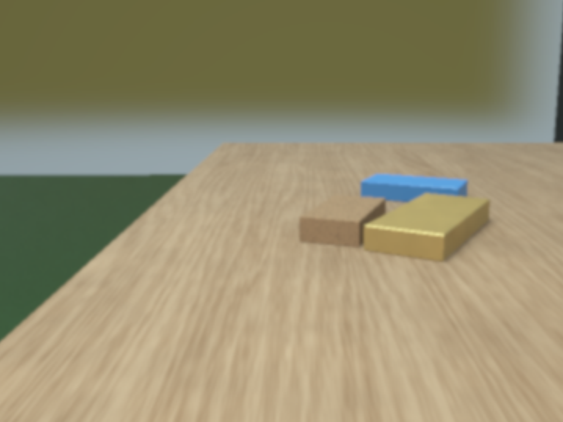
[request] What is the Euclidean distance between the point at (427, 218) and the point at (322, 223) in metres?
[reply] About 0.083 meters.
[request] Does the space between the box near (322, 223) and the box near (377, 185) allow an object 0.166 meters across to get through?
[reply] No.
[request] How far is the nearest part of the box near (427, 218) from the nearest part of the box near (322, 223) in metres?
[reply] About 0.007 meters.
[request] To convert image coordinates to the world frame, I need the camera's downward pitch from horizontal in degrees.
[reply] About 13°.
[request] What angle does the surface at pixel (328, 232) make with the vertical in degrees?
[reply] About 0°.
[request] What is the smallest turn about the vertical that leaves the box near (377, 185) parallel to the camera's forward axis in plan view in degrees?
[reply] About 63°.
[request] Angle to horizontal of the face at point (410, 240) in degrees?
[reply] About 89°.
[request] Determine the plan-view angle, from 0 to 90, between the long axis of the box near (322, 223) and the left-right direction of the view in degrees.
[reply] About 68°.
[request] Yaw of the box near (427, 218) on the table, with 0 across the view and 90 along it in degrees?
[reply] About 59°.
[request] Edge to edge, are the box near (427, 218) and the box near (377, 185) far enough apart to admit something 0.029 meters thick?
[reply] Yes.
